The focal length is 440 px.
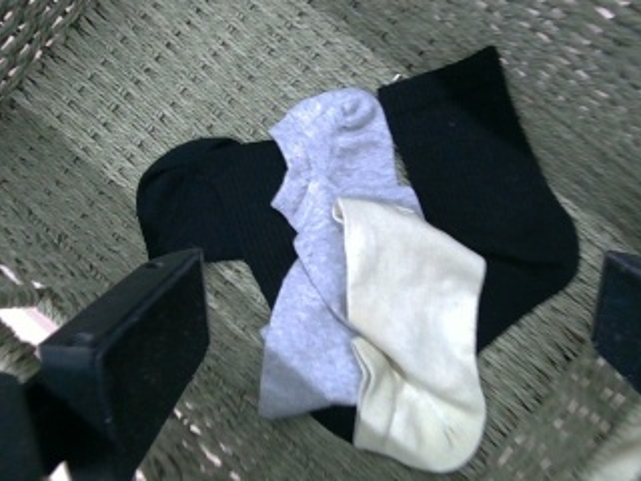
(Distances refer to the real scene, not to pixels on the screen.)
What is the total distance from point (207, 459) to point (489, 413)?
153 millimetres

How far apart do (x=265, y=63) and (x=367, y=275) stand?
15.2 cm

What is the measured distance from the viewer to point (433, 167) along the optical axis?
0.247 m

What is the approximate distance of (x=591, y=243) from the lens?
0.776ft

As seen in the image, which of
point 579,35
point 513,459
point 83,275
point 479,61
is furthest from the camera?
point 83,275

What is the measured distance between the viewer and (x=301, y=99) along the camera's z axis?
26.8 centimetres

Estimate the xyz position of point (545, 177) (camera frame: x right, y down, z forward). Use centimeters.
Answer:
(13.2, -3.7, 24.3)

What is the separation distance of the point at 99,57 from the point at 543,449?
34.1cm

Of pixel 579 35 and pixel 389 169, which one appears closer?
pixel 579 35

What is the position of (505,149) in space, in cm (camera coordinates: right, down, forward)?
(10.7, -5.3, 24.2)

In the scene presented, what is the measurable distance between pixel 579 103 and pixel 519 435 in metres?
0.184

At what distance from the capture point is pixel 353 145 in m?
0.246

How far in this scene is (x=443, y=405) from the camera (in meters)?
0.236

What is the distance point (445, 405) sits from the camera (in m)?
0.236

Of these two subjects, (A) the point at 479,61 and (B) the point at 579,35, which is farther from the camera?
(A) the point at 479,61

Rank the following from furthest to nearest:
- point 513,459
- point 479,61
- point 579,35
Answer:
point 479,61 > point 513,459 > point 579,35

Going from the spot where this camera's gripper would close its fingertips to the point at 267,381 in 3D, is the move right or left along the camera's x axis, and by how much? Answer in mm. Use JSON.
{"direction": "left", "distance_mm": 47}

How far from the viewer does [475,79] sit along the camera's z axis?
0.244 m

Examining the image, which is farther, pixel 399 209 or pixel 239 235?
pixel 239 235

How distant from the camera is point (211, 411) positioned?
22.6 cm

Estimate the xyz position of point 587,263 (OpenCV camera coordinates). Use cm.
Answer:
(15.3, 1.3, 23.6)

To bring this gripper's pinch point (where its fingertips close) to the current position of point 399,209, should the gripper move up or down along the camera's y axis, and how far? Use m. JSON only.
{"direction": "up", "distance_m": 0.023}

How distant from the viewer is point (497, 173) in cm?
24.1

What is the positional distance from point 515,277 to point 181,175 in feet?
0.661

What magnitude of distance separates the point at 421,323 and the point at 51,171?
9.66 inches

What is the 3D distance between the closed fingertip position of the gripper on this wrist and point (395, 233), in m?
0.107

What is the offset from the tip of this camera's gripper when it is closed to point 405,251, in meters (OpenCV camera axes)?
(0.024, -0.001, 0.106)
